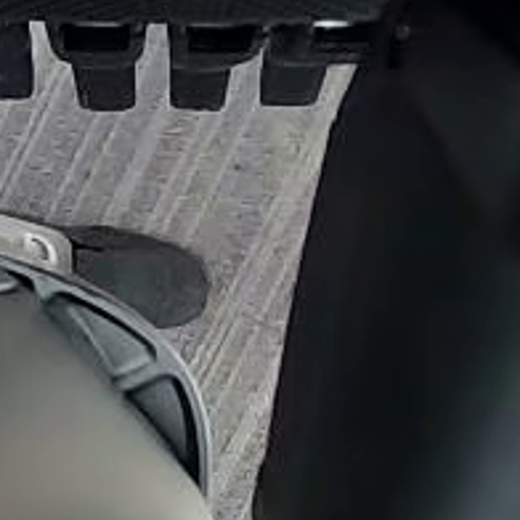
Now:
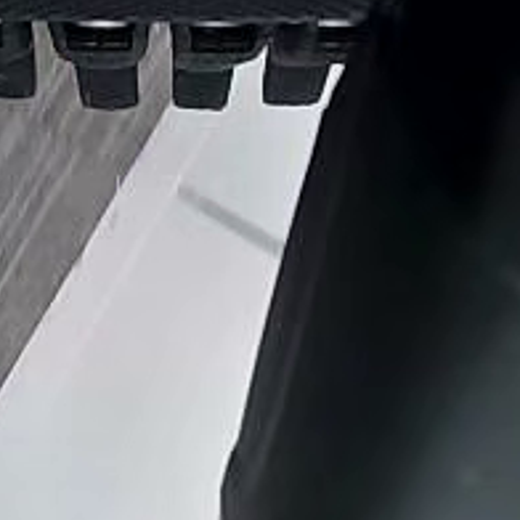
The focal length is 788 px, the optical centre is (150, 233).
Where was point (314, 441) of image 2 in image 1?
on the gripper
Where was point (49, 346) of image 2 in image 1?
out of view
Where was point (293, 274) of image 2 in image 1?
on the gripper
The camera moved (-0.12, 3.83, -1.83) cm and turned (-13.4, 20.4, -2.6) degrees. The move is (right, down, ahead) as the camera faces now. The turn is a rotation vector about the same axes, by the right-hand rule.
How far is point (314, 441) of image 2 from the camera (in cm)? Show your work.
In image 1: it moves with the camera, so can't triangulate
Depth ≈ 6.0 cm
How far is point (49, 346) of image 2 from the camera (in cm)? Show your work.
In image 1: out of view, so can't triangulate
Depth ≈ 63.8 cm
